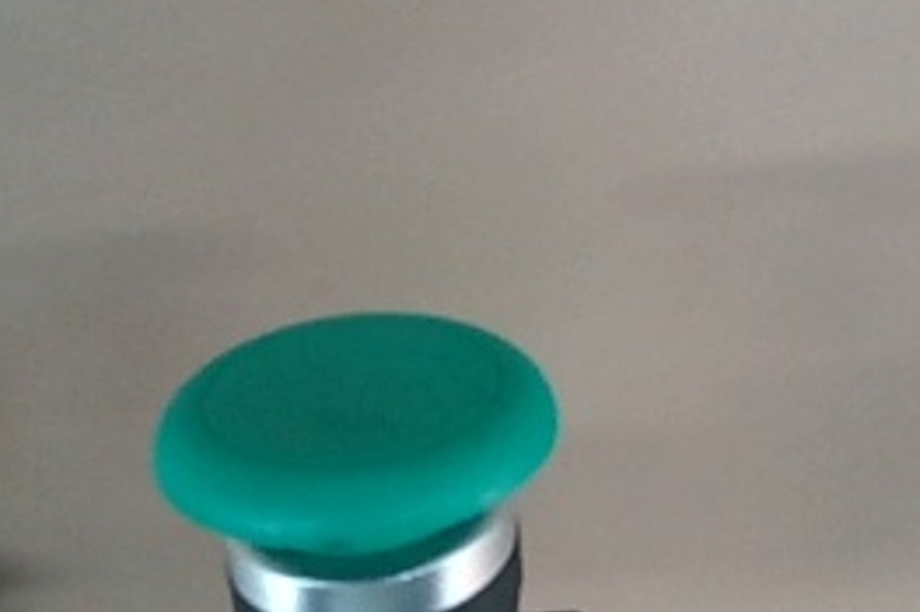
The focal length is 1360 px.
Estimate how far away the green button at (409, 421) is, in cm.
13.3
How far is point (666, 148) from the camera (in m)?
0.223
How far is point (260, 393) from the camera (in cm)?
13.7
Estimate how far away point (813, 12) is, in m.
0.212
